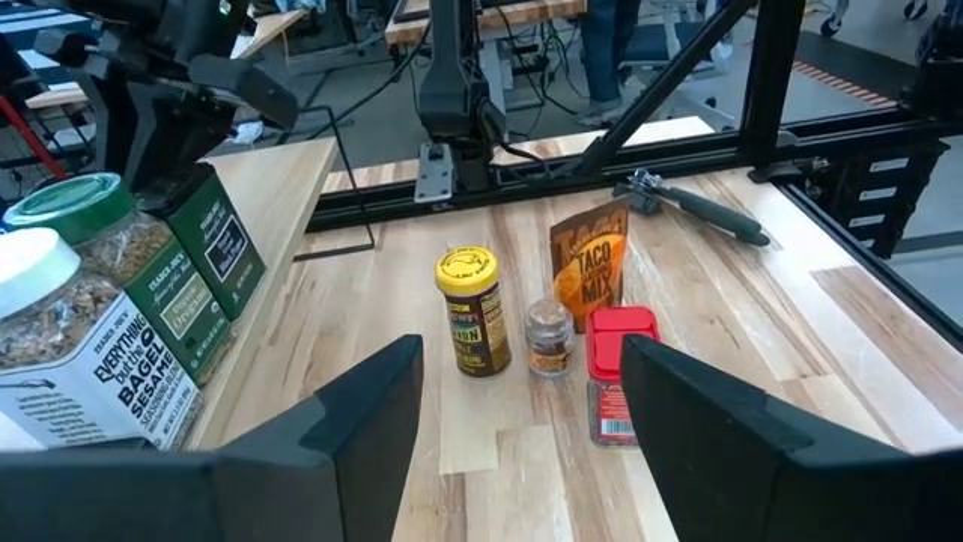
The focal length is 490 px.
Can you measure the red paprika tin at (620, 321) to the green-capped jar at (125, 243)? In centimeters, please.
Around 29 centimeters

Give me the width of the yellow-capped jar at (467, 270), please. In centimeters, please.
Around 4 centimeters

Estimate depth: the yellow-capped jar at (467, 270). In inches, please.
Around 14 inches

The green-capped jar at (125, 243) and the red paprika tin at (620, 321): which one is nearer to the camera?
The green-capped jar

